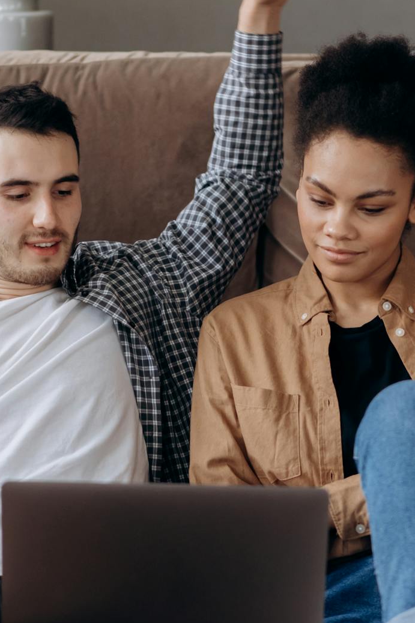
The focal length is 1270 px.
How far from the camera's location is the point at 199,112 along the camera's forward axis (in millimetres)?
2268

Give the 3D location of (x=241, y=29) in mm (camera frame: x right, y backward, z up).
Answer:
(50, -1891, 414)

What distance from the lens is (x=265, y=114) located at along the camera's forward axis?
6.18 ft

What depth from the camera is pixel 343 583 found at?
1.53m

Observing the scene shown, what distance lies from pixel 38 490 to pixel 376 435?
367 mm

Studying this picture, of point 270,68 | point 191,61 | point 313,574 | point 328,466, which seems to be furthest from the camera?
point 191,61

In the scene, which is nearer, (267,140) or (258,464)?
(258,464)

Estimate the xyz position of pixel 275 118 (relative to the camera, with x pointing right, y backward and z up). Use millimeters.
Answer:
(100, -1896, 285)

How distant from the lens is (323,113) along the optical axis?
5.34ft

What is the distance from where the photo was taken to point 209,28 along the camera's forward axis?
17.3 ft

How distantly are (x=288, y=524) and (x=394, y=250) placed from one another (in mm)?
505

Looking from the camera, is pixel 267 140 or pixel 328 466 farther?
pixel 267 140

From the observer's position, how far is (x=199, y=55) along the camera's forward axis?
7.85 feet

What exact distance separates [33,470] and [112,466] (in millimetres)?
99

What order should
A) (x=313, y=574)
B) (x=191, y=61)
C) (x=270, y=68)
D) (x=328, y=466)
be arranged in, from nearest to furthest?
(x=313, y=574)
(x=328, y=466)
(x=270, y=68)
(x=191, y=61)

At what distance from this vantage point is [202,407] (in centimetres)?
162

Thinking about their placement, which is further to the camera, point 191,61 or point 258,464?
point 191,61

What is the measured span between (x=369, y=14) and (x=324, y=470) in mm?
4038

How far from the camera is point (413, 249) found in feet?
7.38

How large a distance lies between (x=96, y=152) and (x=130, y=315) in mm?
618

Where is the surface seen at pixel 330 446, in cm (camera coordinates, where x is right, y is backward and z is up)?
(15, -157, -17)

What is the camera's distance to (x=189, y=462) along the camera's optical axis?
169 cm

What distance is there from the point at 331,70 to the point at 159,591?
73 cm
